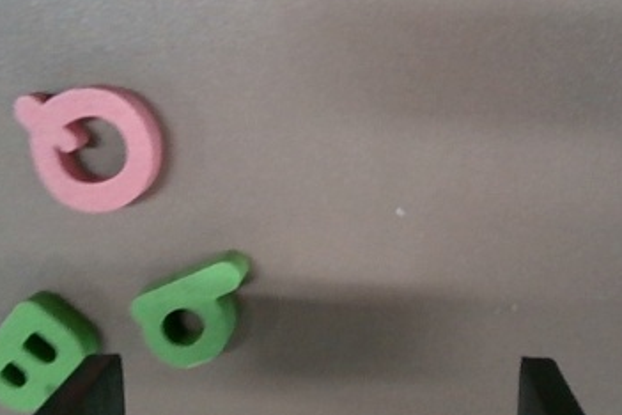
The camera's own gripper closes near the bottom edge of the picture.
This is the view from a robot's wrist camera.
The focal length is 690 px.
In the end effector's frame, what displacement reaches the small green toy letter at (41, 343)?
8.0cm left, 0.2cm up, 2.8cm forward

